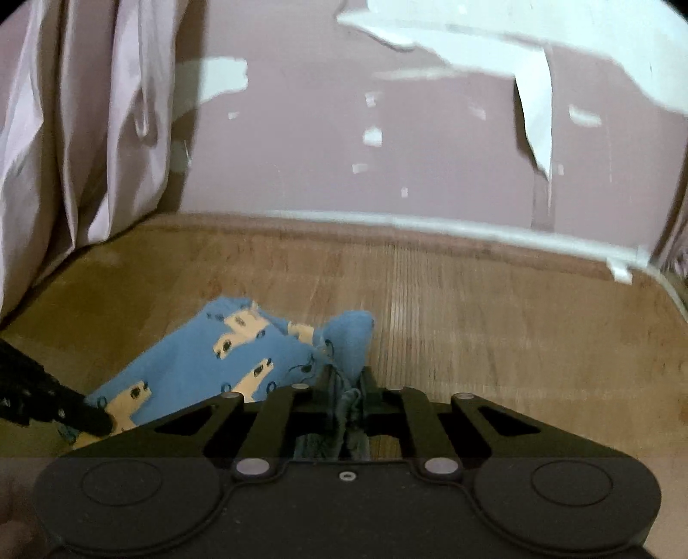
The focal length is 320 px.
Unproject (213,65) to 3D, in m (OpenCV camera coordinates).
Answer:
(-0.205, -0.352, 0.367)

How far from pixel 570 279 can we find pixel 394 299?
0.847 feet

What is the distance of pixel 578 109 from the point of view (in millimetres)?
319

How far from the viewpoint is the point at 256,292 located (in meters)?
0.338

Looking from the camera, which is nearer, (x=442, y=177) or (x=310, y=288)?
(x=310, y=288)

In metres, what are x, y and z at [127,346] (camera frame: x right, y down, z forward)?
(-0.222, 0.052, 0.267)

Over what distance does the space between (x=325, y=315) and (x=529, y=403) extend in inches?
8.10

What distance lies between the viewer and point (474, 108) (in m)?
0.363

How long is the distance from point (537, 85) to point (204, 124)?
0.503 m

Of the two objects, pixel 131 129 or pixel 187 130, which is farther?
pixel 187 130

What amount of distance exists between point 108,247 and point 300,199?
1.101ft

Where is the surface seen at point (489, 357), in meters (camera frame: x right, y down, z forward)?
(0.129, 0.057, 0.270)

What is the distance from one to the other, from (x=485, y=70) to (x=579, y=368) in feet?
1.261

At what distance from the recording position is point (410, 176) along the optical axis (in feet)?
1.445

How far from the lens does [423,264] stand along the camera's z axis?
1.253 feet

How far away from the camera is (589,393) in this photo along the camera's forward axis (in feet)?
0.755

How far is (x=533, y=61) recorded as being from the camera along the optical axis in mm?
297

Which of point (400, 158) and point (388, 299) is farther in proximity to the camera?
point (400, 158)

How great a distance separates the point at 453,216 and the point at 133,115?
0.506 m

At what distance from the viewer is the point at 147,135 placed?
14.66 inches

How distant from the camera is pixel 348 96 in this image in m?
0.385
